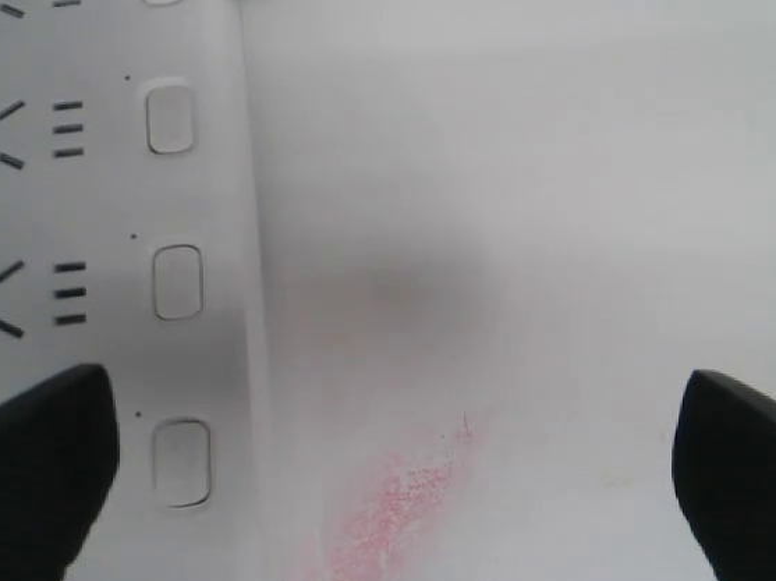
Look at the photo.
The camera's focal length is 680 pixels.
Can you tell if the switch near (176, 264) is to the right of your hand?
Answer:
Nope.
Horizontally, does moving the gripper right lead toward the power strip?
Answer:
Nope.
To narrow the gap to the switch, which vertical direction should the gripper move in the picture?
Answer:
Up.
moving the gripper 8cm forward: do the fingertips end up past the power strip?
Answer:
Yep.
